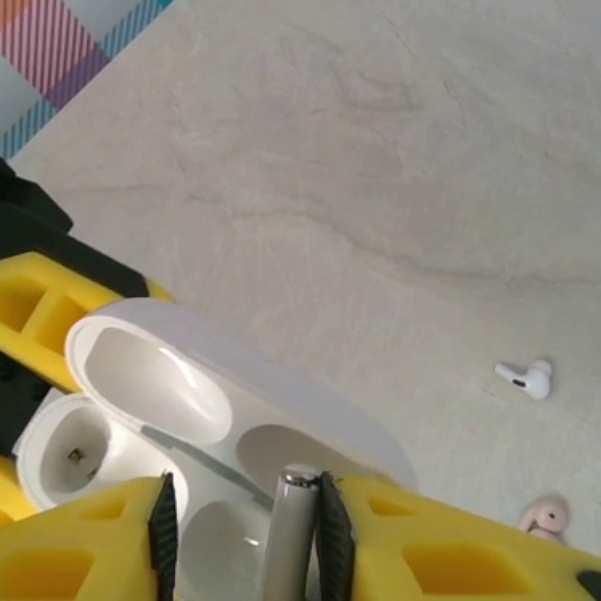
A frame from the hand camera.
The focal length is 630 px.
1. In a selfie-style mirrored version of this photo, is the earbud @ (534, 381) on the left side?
yes
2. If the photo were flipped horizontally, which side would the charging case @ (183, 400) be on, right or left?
right
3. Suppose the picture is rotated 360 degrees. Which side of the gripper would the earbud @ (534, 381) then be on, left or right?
right
